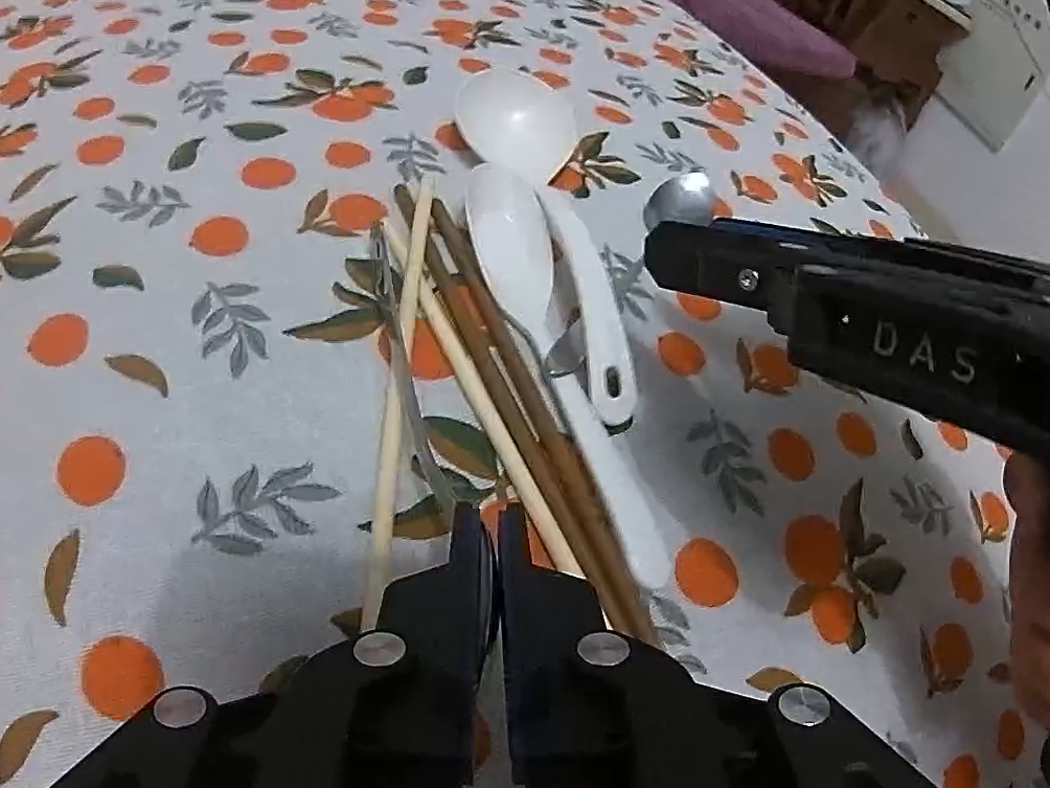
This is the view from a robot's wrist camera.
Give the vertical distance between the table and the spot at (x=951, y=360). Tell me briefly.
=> It's 10.6 cm up.
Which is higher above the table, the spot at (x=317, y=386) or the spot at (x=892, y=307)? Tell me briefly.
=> The spot at (x=892, y=307) is higher.
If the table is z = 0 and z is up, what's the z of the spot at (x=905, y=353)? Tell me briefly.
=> It's 10.0 cm up.
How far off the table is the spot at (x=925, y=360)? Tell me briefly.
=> Its height is 10.3 cm.
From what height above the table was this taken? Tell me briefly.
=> The camera is at 15.4 cm.
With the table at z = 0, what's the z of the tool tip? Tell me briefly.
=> The tips are 3.3 cm up.
